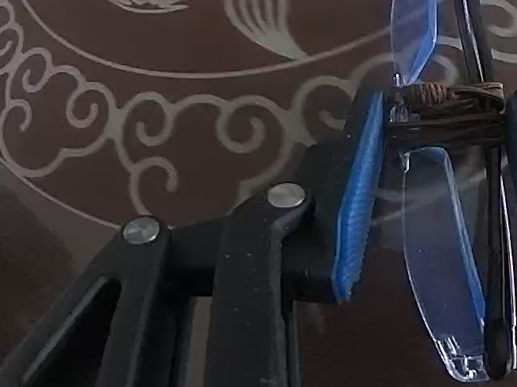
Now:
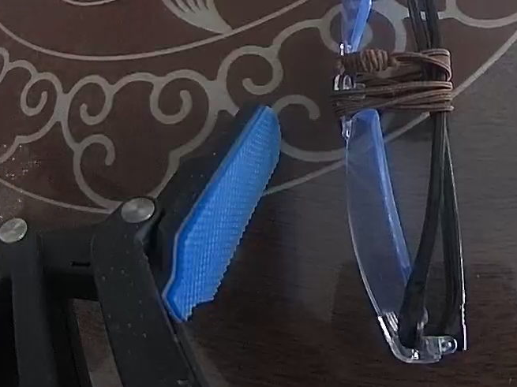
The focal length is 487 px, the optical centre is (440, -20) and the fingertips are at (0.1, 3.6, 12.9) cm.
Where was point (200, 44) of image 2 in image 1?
[271, 69]
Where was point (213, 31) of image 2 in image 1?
[286, 56]
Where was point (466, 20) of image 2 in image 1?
out of view
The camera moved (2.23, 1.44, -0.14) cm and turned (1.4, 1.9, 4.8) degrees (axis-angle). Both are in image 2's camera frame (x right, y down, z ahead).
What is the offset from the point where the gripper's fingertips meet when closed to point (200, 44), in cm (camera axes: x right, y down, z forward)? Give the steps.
Match in image 1: (271, 69)
Lens distortion: too large to triangulate
Depth ≈ 13.6 cm
Right of the camera ≈ -7.4 cm
Down from the camera ≈ 2.0 cm
From the fingertips = (right, down, depth) - fingertips = (-7.4, 2.0, 13.6) - (0.1, 3.6, 12.9) = (-7.5, -1.6, 0.7) cm
Would the fingertips close on that exact spot? no
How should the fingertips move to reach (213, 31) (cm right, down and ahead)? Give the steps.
Match in image 1: (286, 56)
Lens distortion: too large to triangulate
Depth ≈ 14.0 cm
Right of the camera ≈ -7.1 cm
Down from the camera ≈ 1.6 cm
From the fingertips = (right, down, depth) - fingertips = (-7.1, 1.6, 14.0) - (0.1, 3.6, 12.9) = (-7.2, -2.0, 1.1) cm
Would the fingertips close on that exact spot? no
